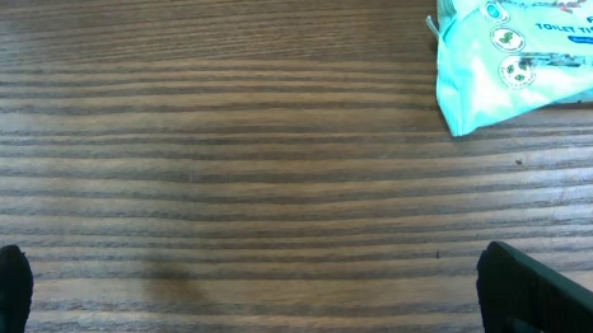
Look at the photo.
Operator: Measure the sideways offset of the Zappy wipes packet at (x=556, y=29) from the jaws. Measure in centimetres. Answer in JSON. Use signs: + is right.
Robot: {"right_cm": 12.5}
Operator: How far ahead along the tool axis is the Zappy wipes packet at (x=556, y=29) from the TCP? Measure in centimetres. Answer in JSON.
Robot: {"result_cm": 10.3}
